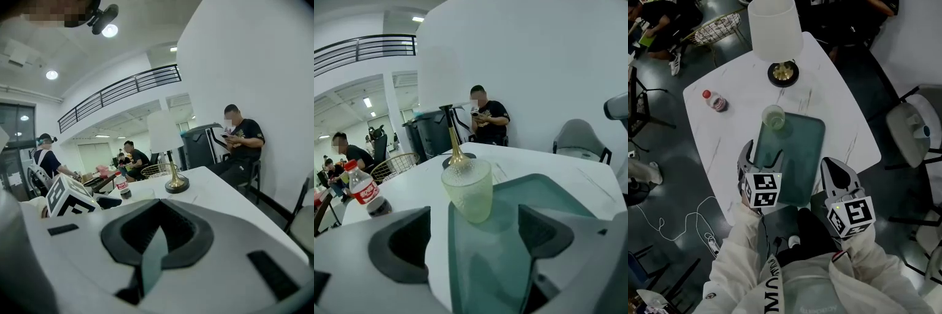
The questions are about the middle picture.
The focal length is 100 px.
Q: How much more remote from the camera is pixel column 470, row 70 than pixel column 564, row 168?
a. 4181 mm b. 497 mm c. 2056 mm d. 1011 mm
A: d
Q: What's the depth of pixel column 459, row 224 in this frame?
a. 180 mm b. 384 mm
A: a
Q: Let me know the depth of pixel column 531, row 111.
a. 491 mm b. 1006 mm c. 2061 mm d. 240 mm
A: b
Q: What's the distance from my viewpoint to pixel column 433, row 161?
a. 486 mm b. 710 mm
A: a
Q: Find the depth of pixel column 560, row 136.
a. 761 mm b. 1084 mm
A: a
Q: If I'm looking through this camera, how far away is pixel column 437, row 201?
a. 250 mm b. 115 mm
A: a
Q: Straight-line distance, pixel column 470, row 70 to pixel column 560, row 136?
a. 402 mm b. 766 mm c. 2781 mm d. 1460 mm
A: d
